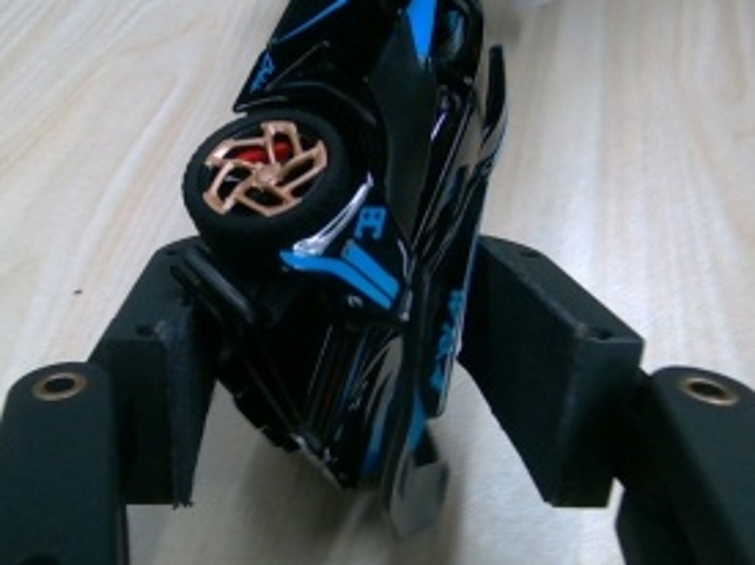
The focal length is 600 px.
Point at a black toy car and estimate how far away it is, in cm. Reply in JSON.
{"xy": [333, 185], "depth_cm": 7.1}
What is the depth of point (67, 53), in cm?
19.4
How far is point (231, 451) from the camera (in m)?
0.120
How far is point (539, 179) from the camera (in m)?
0.156
